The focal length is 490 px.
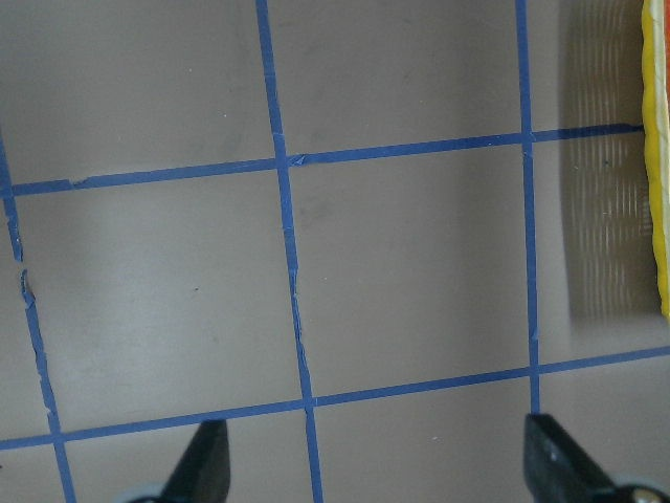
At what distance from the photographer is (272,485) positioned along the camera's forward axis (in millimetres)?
504

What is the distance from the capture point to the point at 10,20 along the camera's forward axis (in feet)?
1.342

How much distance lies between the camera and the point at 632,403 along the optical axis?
531mm

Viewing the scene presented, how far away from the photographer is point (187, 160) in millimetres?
443

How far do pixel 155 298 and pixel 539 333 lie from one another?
38.7cm

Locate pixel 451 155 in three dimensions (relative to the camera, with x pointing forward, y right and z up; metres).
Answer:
(0.466, 0.110, 0.092)

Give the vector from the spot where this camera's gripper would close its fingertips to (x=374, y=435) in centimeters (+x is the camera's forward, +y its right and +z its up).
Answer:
(34.6, 2.7, -13.3)

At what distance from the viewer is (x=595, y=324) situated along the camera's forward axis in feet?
1.675

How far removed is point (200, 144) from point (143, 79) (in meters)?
0.072

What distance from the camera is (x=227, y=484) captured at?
5.70 inches

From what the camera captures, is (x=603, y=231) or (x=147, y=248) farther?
(x=603, y=231)

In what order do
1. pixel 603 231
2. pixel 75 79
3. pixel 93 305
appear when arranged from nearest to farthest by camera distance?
pixel 75 79
pixel 93 305
pixel 603 231

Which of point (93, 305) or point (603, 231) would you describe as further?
point (603, 231)

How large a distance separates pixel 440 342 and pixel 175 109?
338mm

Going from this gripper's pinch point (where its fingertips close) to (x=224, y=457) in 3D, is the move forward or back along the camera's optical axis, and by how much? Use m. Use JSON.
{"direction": "back", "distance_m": 0.020}

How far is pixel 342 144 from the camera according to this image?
1.491 feet

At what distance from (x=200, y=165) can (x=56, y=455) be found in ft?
1.046

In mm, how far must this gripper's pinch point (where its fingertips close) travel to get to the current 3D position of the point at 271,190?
324

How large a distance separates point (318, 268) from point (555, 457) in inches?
14.07

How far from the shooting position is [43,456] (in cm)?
47.4

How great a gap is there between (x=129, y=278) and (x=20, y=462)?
21.7cm

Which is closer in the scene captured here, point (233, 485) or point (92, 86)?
point (92, 86)

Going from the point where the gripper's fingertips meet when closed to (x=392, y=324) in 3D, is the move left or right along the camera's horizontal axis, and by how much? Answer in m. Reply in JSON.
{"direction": "right", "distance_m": 0.043}

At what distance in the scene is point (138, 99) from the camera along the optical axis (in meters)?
0.430

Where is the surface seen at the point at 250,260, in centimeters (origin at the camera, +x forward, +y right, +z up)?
(46.4, -8.2, -0.8)

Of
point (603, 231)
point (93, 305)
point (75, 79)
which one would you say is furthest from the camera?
point (603, 231)

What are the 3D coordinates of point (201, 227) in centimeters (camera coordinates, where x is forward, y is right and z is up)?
(45.4, -12.6, 2.2)
